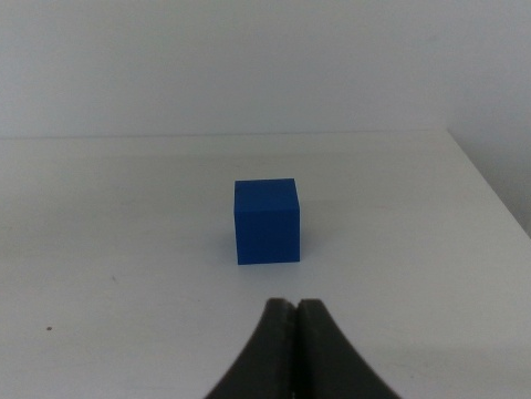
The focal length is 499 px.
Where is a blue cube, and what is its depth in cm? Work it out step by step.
Pixel: (266, 223)
Opposite edges: (265, 180), (268, 263)
Size in the image = sqrt((268 - 265)**2 + (263 - 180)**2) = 83 px
Physical size ~ 6.8 cm
Depth = focal length * physical size / size in the image = 499 * 6.8 / 83 = 40.9 cm
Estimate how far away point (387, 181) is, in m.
0.53
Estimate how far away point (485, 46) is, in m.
0.60
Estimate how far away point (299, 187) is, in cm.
52.1
